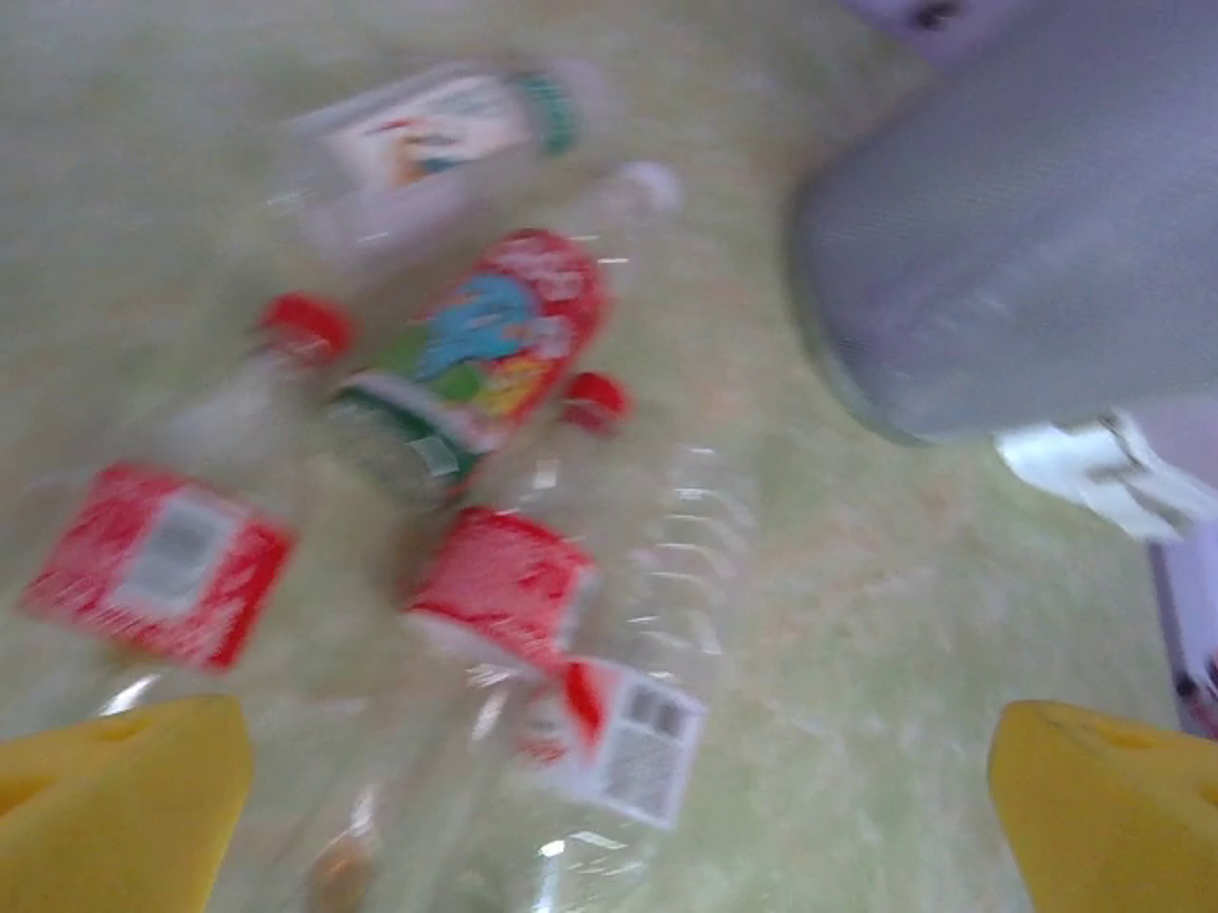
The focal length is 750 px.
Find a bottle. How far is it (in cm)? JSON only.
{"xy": [471, 369], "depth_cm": 27.5}
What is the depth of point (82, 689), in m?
0.24
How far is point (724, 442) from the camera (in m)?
0.42
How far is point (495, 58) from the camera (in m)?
0.39
